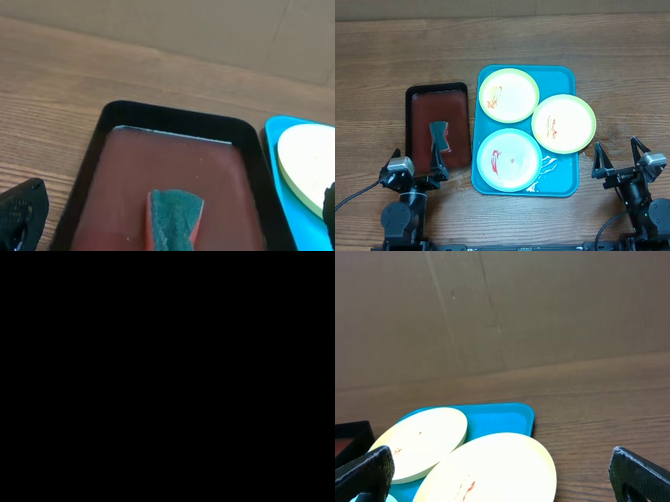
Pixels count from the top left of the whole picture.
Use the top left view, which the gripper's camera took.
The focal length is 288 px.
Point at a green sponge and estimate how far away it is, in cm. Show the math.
Location: (175, 216)
Opposite edges: (151, 220), (199, 220)
Apparent size = 199 - 151 = 48 px
True size ~ 4.3 cm
Distance from the camera = focal length * true size / apparent size = 288 * 4.3 / 48 = 25.8 cm
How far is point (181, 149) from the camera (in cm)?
35.3
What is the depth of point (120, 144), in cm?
33.6
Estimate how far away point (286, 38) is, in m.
0.578
